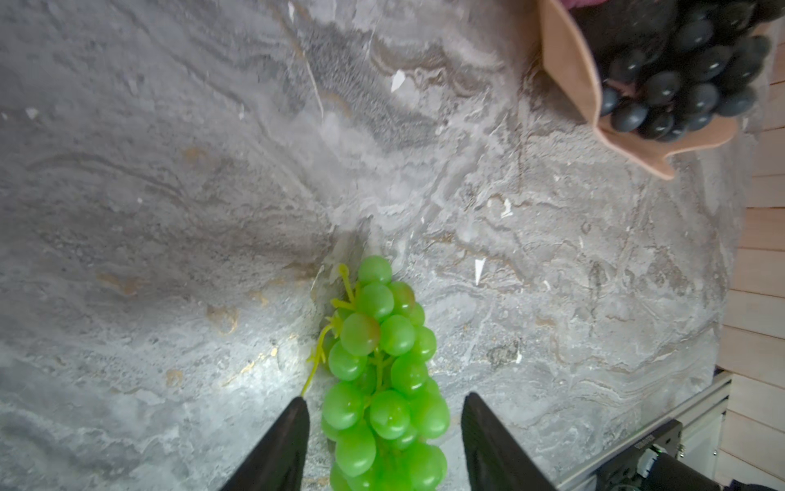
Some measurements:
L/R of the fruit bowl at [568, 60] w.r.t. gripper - Right
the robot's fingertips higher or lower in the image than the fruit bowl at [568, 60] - Lower
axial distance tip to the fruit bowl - 0.110 m
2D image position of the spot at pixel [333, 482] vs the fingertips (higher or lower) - Lower
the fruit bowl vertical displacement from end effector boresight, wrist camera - Up: 0.108 m
